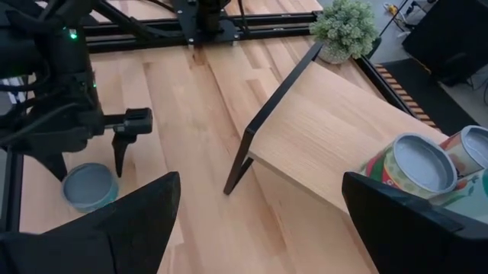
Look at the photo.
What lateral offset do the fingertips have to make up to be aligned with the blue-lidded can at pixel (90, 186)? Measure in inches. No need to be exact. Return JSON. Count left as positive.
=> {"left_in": 9}
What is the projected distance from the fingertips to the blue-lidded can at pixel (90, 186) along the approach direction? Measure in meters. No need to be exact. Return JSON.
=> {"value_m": 0.20}
